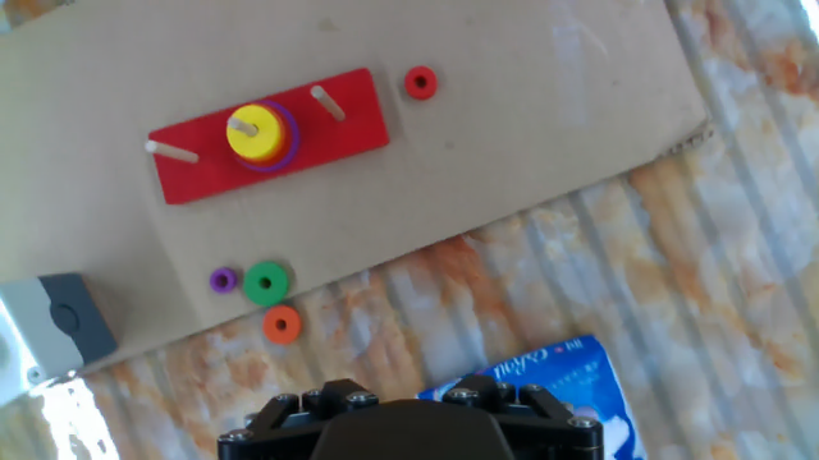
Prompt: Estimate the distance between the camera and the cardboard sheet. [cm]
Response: 43.5 centimeters

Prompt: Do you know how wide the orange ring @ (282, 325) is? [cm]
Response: 3.0 centimeters

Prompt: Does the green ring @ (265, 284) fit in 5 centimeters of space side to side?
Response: yes

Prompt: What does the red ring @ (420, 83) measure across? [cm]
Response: 2.4 centimeters

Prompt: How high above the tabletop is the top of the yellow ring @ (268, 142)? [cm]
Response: 4.9 centimeters

